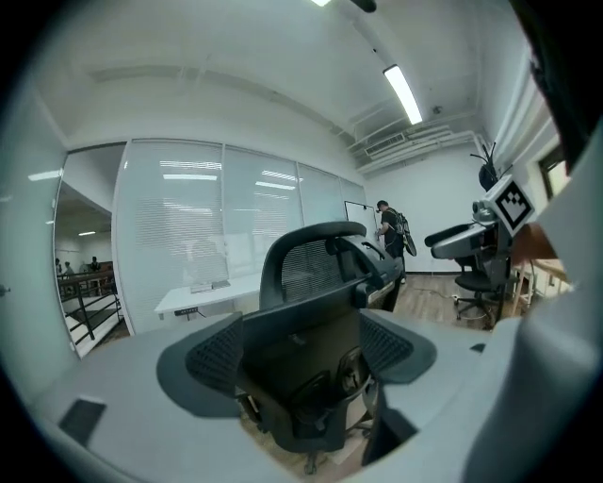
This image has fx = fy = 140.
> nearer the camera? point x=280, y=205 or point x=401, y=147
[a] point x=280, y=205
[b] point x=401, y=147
a
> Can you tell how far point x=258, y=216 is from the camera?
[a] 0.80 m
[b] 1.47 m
b
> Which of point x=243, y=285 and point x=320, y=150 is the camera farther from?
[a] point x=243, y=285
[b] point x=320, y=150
b
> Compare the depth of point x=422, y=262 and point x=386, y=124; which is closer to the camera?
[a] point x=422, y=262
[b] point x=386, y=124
b
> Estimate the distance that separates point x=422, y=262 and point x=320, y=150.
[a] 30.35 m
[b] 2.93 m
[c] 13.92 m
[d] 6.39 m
b
